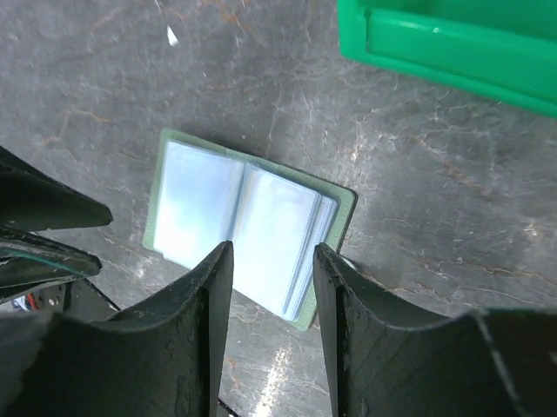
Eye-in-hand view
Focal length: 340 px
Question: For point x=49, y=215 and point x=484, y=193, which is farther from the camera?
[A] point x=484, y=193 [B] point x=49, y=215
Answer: B

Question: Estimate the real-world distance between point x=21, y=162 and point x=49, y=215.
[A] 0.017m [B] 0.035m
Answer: B

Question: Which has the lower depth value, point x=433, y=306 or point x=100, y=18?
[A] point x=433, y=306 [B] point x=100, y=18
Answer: A

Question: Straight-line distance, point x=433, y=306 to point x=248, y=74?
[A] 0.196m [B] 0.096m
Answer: A

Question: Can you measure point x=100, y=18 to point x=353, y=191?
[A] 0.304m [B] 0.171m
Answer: A

